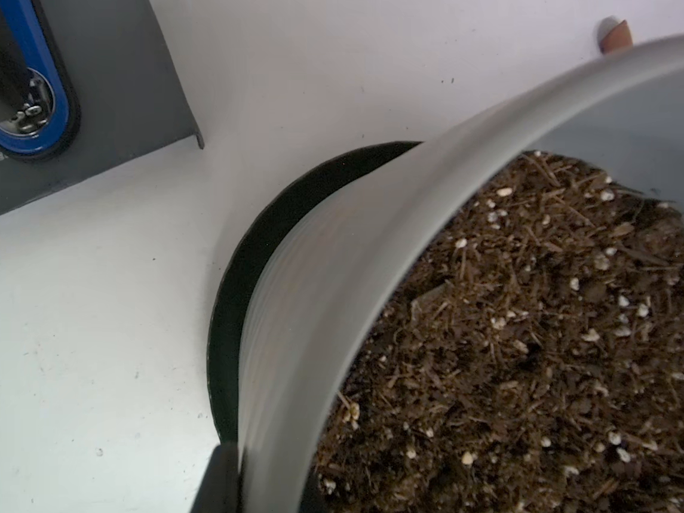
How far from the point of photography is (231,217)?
22.4cm

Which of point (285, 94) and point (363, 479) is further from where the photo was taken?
point (285, 94)

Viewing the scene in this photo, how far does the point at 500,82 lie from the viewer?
0.871ft

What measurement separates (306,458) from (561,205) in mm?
142

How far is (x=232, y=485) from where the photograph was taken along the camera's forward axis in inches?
3.01

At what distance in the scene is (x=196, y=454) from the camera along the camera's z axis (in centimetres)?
22.6

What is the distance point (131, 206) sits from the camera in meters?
0.21

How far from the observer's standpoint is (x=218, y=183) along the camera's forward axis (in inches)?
8.71

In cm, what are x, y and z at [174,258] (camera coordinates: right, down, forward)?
(-9.7, 0.1, 21.6)

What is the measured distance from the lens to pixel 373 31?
24.2cm

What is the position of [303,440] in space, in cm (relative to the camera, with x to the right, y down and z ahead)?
(-0.7, 2.8, 6.6)

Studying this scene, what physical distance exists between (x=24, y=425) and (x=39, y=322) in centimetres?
5.5

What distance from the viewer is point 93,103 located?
0.541 ft

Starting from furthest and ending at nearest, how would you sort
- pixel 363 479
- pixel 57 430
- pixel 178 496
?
pixel 178 496, pixel 57 430, pixel 363 479

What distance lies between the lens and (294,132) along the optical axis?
9.13 inches

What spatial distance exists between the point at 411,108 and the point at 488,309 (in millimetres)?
131

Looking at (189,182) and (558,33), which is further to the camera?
(558,33)

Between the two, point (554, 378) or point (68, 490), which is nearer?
point (554, 378)

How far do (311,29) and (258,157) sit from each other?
77 millimetres

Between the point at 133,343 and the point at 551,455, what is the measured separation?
0.660ft

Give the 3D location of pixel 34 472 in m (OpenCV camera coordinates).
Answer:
(-0.172, 0.115, 0.201)

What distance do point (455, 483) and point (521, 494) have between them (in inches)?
1.14

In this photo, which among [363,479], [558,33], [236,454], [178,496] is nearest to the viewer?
[236,454]
